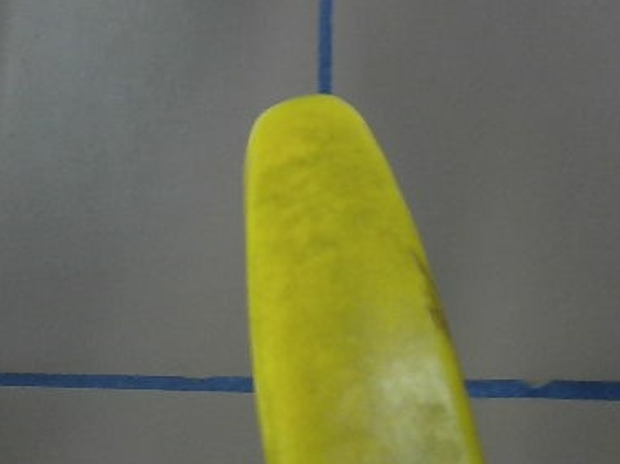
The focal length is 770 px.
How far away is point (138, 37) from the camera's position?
60.5cm

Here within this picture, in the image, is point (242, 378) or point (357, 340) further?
point (242, 378)

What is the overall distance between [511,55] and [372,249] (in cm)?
33.7

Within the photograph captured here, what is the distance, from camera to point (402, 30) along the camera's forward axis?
0.49 m

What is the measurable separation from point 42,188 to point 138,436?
22.3 centimetres

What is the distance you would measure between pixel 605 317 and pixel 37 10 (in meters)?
0.53

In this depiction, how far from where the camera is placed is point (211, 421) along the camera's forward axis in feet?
1.65

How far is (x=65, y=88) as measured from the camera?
25.06 inches

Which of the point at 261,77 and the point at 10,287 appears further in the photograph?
the point at 10,287

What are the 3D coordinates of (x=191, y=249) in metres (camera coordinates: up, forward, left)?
(-0.012, 0.540, 0.082)

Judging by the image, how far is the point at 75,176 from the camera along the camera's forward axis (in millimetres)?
612

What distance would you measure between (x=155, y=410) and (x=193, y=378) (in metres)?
0.04

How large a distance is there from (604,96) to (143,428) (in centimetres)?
36.5

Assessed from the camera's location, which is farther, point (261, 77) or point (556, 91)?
point (261, 77)

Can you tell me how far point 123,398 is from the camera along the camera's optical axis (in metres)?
0.55

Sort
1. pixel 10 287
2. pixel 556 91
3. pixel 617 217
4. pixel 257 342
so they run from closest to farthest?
pixel 257 342 → pixel 617 217 → pixel 556 91 → pixel 10 287

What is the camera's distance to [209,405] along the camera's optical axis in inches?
19.94

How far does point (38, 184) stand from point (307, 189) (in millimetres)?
523

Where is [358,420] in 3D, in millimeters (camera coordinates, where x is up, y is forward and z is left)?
(-32, 127, -8)

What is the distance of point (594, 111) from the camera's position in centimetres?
41.6

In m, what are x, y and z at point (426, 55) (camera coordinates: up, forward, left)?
(0.108, 0.475, -0.072)

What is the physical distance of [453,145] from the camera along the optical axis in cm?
45.4

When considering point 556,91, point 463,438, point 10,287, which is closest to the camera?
point 463,438
